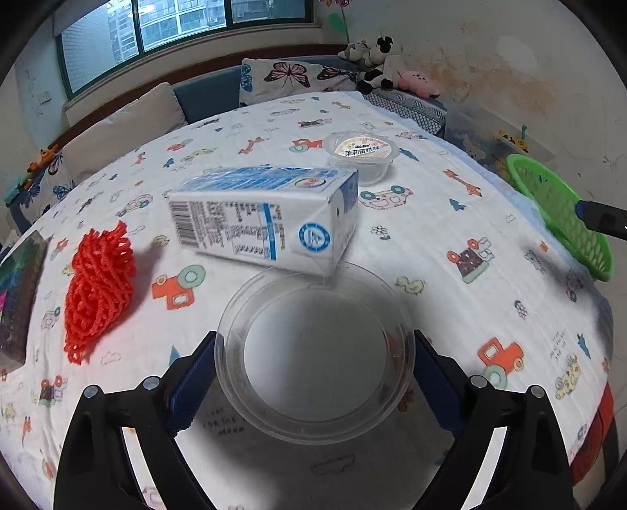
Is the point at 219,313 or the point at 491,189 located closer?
the point at 219,313

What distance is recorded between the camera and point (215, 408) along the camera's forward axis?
10.4 cm

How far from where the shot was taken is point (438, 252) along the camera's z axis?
16.0 centimetres

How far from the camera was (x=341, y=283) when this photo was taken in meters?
0.140

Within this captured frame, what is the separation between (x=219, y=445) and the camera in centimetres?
9.1

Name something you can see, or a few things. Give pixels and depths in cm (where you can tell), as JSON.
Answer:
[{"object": "crumpled red foam net", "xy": [98, 290]}, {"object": "clear round plastic lid", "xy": [316, 353]}, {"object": "blue-and-white milk carton", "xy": [267, 216], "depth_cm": 10.6}, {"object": "printed seal", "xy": [361, 155], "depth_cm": 20.4}]

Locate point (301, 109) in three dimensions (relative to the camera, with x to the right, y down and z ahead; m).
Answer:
(-0.020, -0.277, 0.360)

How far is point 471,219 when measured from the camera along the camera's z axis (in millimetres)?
181

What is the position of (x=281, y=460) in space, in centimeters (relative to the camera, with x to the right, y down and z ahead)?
(-1.5, 9.3, 8.8)

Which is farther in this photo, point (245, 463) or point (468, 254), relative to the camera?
point (468, 254)

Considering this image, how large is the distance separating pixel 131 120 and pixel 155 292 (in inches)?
39.38

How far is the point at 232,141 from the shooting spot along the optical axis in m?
0.285

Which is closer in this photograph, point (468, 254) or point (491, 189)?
point (468, 254)

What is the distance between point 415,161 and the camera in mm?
239

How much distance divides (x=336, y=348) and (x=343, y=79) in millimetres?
1277

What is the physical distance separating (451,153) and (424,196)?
0.131m

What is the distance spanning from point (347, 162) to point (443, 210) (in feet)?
0.314

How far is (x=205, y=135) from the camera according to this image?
31.5 cm
